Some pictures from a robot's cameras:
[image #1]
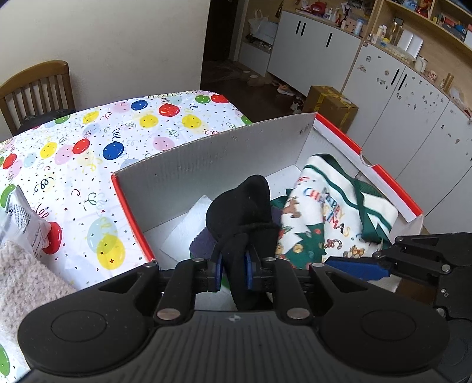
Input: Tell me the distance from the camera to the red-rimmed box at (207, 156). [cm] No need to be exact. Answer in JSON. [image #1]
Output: {"answer_cm": 22}
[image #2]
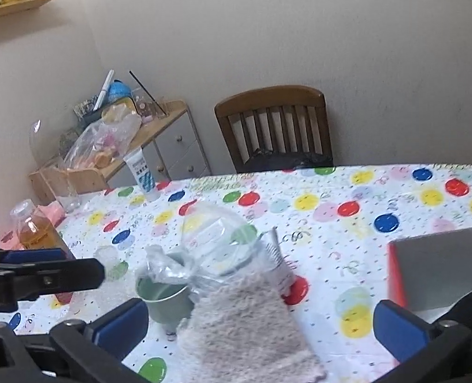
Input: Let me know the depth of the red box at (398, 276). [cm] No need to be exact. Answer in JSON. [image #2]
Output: {"answer_cm": 25}
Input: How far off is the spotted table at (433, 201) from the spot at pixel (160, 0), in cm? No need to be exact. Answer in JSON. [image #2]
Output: {"answer_cm": 122}
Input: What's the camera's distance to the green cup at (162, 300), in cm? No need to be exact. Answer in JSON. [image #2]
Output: {"answer_cm": 36}
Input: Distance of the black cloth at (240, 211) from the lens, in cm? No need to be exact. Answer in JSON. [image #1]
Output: {"answer_cm": 16}
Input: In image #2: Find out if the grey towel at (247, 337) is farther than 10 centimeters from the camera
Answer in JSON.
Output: {"answer": true}
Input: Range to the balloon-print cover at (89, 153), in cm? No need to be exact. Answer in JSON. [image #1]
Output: {"answer_cm": 31}
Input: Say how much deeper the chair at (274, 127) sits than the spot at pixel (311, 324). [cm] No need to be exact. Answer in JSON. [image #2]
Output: {"answer_cm": 98}
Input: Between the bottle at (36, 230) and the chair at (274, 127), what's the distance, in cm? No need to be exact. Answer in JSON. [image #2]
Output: {"answer_cm": 102}
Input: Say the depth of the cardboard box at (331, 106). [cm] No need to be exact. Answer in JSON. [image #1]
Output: {"answer_cm": 146}
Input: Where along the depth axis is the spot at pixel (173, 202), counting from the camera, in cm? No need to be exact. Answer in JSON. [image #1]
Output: {"answer_cm": 24}
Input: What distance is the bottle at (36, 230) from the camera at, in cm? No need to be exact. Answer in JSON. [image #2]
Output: {"answer_cm": 48}
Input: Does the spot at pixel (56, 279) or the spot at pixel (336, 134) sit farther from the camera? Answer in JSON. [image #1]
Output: {"answer": "spot at pixel (336, 134)"}
